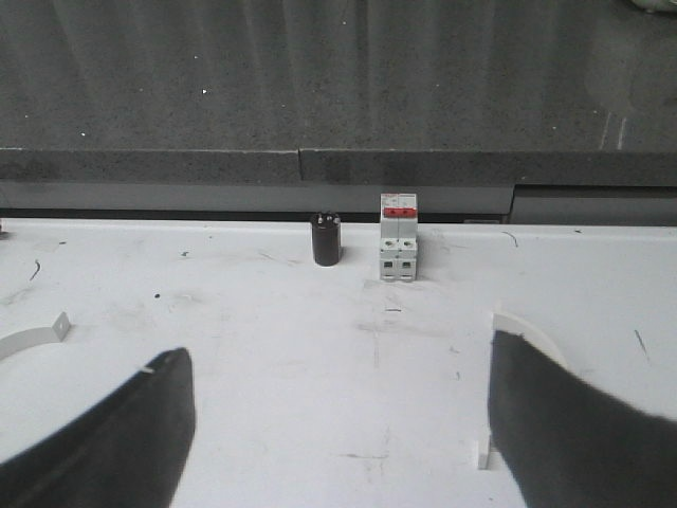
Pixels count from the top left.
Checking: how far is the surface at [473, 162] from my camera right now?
52.1 cm
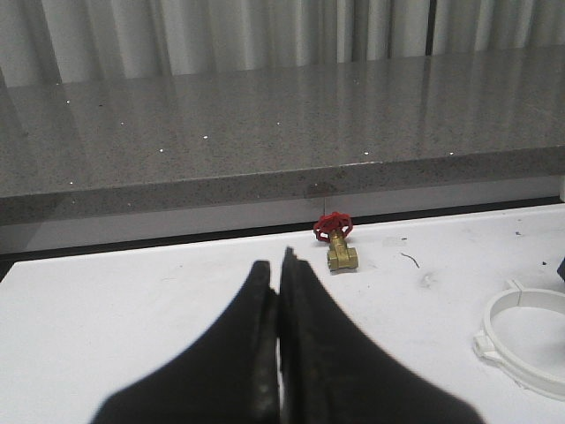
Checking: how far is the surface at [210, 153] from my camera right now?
63.8 cm
